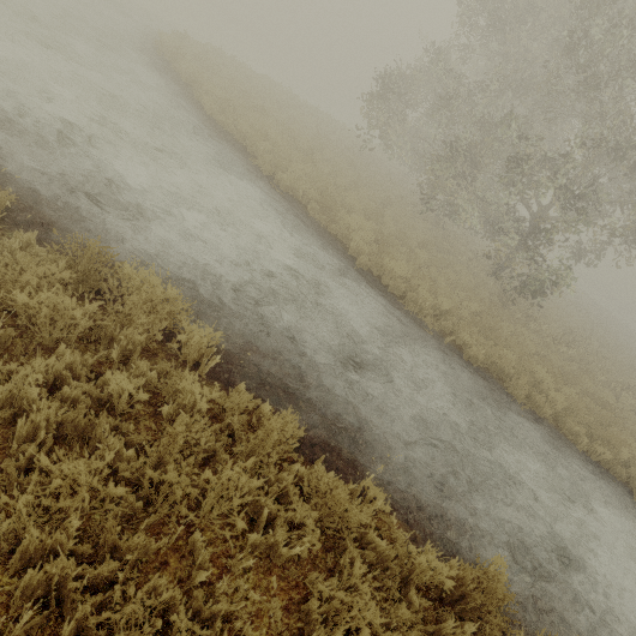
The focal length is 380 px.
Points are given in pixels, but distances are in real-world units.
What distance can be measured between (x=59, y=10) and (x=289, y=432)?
17285 mm

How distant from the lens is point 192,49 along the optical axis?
18883 mm

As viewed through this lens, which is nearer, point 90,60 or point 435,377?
point 435,377

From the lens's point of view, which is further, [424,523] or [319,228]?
[319,228]

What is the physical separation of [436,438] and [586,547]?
3.30m

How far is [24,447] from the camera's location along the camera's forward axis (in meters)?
2.93

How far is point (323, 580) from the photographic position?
11.4ft

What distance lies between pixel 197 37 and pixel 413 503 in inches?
1294

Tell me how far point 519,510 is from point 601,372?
11.5m

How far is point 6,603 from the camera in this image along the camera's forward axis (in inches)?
95.5

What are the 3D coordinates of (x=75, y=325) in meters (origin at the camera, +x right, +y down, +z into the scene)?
(-2.52, 0.09, 4.20)

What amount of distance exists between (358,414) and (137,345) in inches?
124

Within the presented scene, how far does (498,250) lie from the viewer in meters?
14.3

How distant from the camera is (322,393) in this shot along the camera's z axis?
18.6 feet

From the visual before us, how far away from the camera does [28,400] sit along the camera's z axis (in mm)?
3223

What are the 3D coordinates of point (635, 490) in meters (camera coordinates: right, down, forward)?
(7.71, 4.18, 8.63)

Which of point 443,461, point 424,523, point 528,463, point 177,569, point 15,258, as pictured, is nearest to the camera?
point 177,569

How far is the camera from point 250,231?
8.79 meters

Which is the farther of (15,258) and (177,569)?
(15,258)

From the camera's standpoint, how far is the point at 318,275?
8851 millimetres

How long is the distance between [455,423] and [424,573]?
382 cm

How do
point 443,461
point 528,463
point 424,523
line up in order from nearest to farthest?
point 424,523 < point 443,461 < point 528,463
